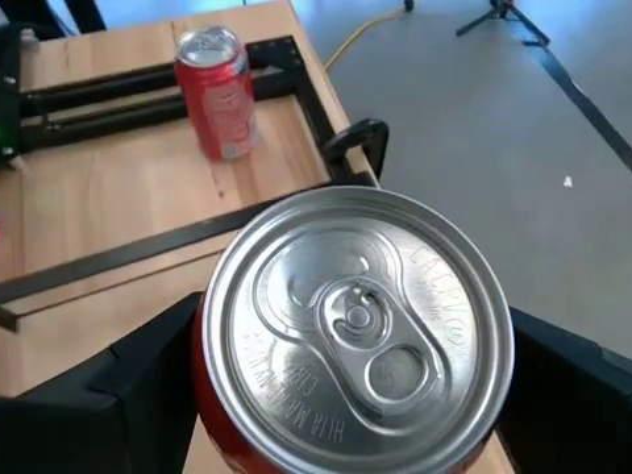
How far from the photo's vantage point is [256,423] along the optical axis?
0.07 meters

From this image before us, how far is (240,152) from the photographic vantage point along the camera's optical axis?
1.455 ft

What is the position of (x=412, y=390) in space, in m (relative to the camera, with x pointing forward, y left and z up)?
(0.073, -0.016, -0.026)

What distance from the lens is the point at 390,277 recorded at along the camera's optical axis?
8.4 centimetres

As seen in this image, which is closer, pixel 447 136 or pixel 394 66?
pixel 447 136

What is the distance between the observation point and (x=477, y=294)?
0.08 m

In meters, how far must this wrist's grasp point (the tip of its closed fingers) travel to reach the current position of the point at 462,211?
1.41

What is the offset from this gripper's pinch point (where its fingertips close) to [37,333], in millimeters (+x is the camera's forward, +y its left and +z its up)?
(104, 151, -31)

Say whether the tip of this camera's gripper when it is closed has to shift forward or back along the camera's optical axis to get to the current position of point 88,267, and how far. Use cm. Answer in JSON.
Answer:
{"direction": "forward", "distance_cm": 8.9}

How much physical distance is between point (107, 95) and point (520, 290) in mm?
1229

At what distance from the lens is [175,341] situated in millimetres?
78

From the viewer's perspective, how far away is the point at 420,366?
76 millimetres

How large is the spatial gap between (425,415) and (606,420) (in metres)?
0.03

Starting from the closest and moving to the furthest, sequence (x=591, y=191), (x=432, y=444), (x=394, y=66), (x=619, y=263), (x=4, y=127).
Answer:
(x=432, y=444) < (x=4, y=127) < (x=619, y=263) < (x=591, y=191) < (x=394, y=66)

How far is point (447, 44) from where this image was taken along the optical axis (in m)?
1.82

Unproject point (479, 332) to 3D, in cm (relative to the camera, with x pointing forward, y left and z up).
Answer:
(8.0, -3.1, -1.8)

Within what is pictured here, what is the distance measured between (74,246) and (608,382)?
436 millimetres

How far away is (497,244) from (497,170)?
294mm

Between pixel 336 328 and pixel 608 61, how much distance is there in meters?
2.23

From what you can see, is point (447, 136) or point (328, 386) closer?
point (328, 386)

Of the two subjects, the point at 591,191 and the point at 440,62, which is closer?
the point at 591,191

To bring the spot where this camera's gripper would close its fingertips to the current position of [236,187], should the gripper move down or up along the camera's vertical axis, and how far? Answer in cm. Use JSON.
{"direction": "up", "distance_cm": 6.9}

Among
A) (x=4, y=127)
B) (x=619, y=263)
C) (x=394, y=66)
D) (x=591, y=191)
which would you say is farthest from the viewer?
(x=394, y=66)

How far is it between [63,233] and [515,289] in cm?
124.5

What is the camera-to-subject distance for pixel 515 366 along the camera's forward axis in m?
0.08

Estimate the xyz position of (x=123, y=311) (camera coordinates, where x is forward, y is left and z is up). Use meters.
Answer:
(0.220, 0.101, -0.039)

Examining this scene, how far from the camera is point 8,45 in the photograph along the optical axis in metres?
0.49
